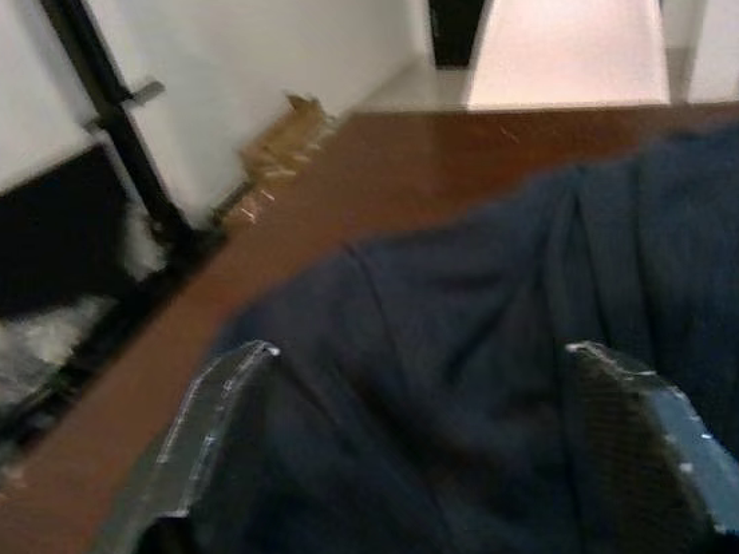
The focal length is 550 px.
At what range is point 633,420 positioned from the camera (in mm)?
82

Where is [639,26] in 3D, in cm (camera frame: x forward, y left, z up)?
(88.5, -44.1, 41.0)

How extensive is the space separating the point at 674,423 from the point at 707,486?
0.011m

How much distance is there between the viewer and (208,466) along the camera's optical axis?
0.237ft

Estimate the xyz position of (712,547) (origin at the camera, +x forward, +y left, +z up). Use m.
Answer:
(0.065, -0.042, -0.033)

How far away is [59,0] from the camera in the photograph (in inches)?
40.63

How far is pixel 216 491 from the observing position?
73mm

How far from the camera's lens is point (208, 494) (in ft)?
0.232

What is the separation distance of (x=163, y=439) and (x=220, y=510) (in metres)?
0.013

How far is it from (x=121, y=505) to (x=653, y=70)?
39.77 inches

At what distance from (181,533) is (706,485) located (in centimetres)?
6.7

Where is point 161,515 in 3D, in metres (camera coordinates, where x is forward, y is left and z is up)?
(0.065, 0.025, -0.029)

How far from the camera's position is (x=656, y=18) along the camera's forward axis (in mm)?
886

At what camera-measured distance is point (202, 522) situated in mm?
69

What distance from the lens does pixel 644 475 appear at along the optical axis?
0.078 m

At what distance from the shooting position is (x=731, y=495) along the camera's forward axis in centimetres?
6.7
